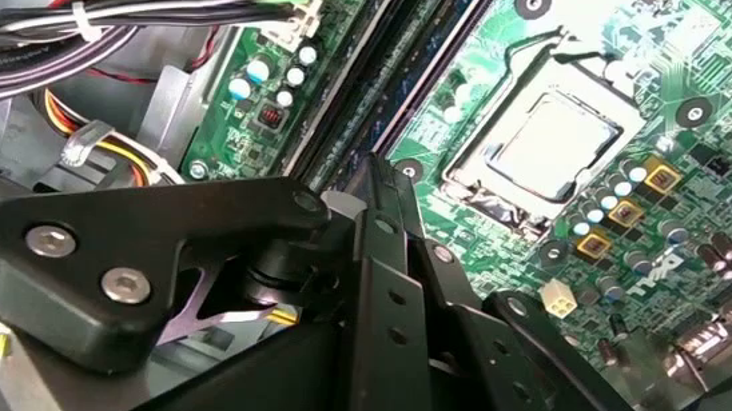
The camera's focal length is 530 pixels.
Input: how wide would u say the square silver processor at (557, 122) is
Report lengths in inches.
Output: 2.0 in
